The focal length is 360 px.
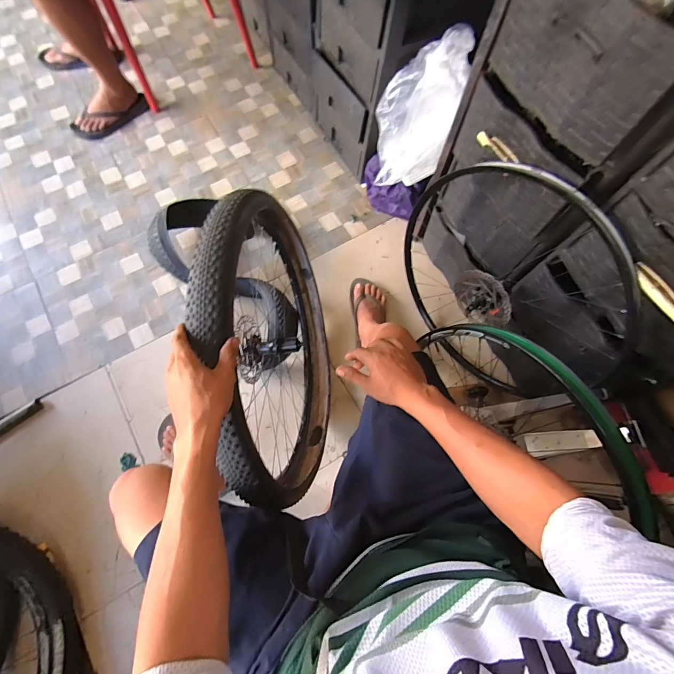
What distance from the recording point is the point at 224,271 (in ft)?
1.694

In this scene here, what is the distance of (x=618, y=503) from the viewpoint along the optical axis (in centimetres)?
50.8

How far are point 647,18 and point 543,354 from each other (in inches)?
17.54

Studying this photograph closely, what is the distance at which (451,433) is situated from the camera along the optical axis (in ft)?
1.593

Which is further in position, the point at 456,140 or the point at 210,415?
the point at 456,140

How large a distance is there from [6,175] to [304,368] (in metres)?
1.350

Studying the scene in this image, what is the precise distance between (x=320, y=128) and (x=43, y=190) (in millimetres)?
1063

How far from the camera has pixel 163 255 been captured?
43.64 inches

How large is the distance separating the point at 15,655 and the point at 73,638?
145mm

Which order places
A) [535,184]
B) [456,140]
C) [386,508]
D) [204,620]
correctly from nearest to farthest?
1. [204,620]
2. [386,508]
3. [535,184]
4. [456,140]

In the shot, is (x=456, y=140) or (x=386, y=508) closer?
(x=386, y=508)

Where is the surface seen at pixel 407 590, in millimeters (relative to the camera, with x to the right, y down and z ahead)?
(77, 277, 391)

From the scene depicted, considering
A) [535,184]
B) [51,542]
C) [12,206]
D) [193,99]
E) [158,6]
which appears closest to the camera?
[535,184]

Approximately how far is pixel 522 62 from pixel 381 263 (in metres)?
0.676

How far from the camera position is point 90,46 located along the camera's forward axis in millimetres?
1184

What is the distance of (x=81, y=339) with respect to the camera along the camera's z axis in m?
1.118

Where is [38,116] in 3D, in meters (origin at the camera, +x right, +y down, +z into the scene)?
(-1.179, -0.869, 1.414)

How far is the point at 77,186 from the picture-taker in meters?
1.332

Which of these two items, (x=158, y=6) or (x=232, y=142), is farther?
(x=158, y=6)

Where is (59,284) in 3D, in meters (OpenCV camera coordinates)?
(-0.921, -0.174, 1.187)

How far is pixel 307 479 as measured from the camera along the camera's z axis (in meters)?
0.781

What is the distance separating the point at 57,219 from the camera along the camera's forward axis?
1273mm

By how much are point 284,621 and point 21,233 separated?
1495 mm
